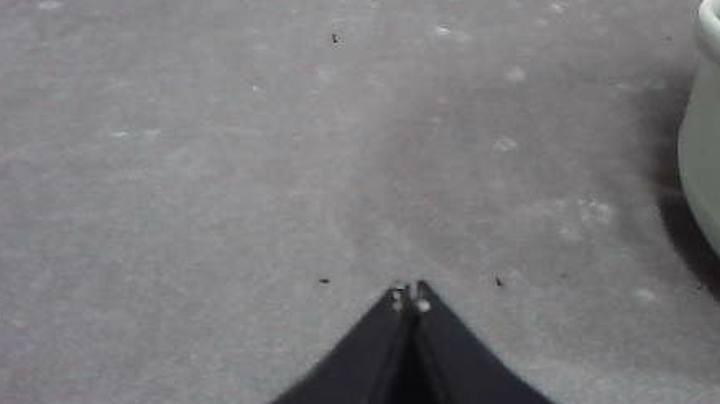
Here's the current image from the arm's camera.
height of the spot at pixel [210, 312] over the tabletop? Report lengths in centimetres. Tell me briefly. Its height is 0.0 cm.
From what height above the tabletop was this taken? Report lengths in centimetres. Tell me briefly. It's 21.2 cm up.
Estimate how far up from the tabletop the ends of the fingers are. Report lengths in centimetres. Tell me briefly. I'd estimate 12.0 cm.
